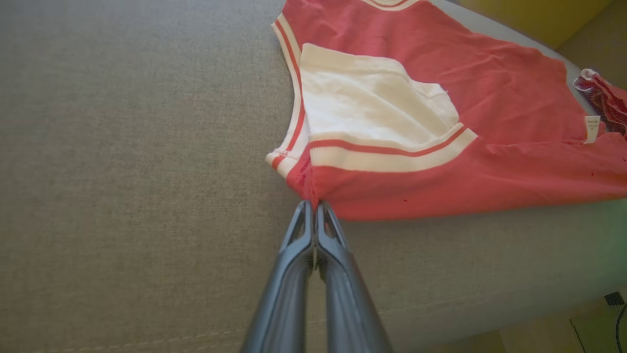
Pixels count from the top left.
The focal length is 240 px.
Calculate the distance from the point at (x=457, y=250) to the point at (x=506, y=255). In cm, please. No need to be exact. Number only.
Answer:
5
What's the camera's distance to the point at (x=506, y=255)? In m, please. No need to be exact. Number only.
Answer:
0.19
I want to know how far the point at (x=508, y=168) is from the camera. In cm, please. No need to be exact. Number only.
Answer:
19
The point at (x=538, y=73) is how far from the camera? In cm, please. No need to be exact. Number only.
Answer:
30
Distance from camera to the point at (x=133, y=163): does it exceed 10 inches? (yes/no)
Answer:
No
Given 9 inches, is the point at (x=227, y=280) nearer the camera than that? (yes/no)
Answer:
Yes
